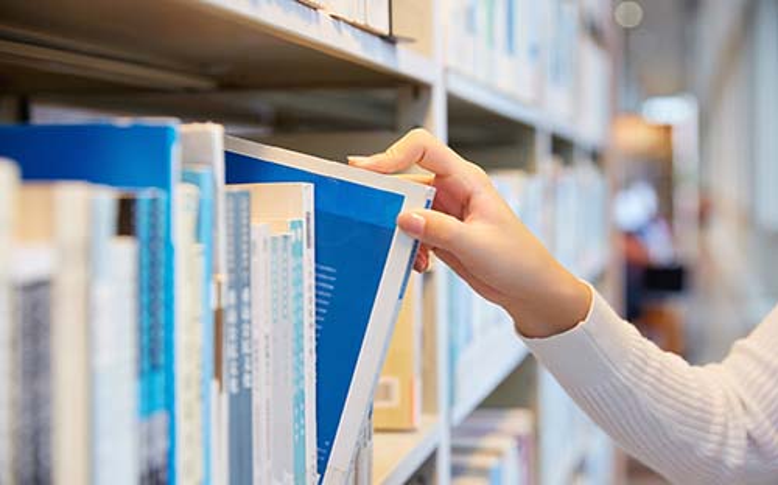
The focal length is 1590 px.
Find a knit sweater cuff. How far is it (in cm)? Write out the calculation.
Position in the image: (587, 347)
Endpoints: (546, 367), (634, 327)
Size in pixels = √((634 - 546)² + (367 - 327)²) = 97 px
Real size ≈ 8.0 cm
Distance from the camera = focal length × real size / size in pixels = 1590 × 8.0 / 97 = 131.1 cm
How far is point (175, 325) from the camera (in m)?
0.861
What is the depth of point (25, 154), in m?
0.881
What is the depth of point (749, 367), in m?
1.423
